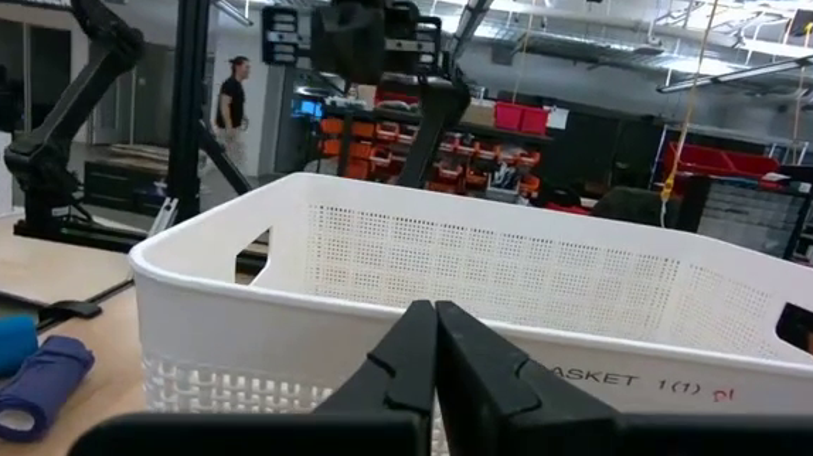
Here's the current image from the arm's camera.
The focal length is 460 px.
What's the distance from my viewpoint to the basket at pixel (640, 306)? 40.6 cm.
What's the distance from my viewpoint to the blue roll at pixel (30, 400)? 34.3 cm.
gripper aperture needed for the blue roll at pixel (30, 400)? 4.3 cm.
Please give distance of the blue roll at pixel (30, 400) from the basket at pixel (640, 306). 50.4 cm.
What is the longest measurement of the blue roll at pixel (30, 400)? 9.5 cm.
